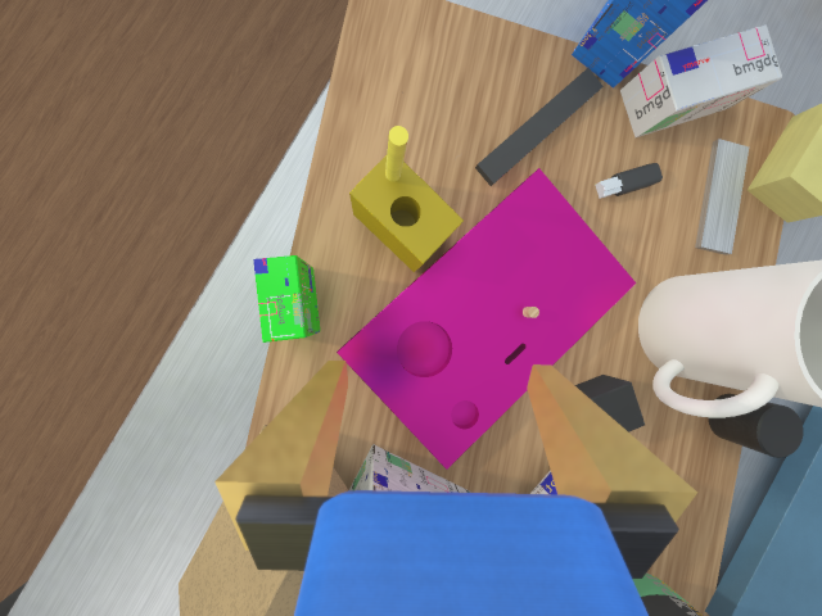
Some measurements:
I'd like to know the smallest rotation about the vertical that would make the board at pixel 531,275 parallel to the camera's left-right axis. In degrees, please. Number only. 42
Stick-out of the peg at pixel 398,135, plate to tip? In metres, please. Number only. 0.05
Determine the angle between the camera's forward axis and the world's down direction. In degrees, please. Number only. 6
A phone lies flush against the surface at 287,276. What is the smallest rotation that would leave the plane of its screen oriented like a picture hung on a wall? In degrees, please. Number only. 90
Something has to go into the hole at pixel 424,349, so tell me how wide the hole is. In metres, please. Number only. 0.04
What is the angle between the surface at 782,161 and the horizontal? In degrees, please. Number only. 90
